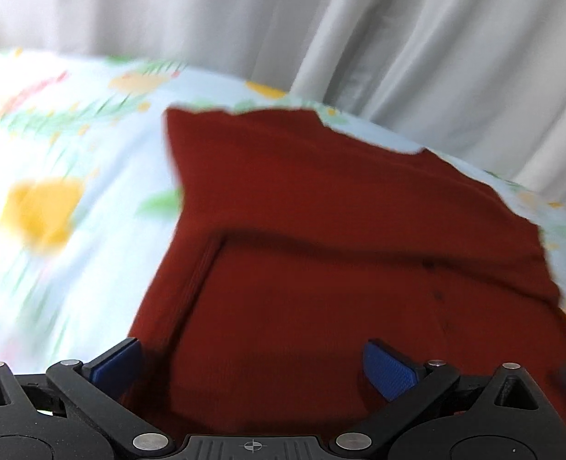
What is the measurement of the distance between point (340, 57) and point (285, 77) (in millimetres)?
84

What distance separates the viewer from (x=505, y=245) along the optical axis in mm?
344

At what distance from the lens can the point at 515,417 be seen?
5.7 centimetres

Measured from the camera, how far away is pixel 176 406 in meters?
0.14

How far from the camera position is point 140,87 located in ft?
1.16

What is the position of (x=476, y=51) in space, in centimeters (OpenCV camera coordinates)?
(30.2, -27.7, 41.4)

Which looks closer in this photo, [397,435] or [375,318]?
[397,435]

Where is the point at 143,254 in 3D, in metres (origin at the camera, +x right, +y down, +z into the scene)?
(-0.086, 0.014, 0.200)

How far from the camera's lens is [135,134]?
0.945 feet

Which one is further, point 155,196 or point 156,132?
point 156,132

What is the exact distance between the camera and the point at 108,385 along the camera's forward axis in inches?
3.77

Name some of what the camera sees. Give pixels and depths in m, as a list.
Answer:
- dark red garment (342, 240): 0.263 m
- flowered bed sheet (34, 212): 0.194 m

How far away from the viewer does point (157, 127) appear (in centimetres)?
30.6

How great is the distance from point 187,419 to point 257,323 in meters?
0.07

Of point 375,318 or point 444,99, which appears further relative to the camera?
point 444,99

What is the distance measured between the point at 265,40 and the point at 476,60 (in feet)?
1.06

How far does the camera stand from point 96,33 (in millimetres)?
389

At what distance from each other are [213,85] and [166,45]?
4.28 inches
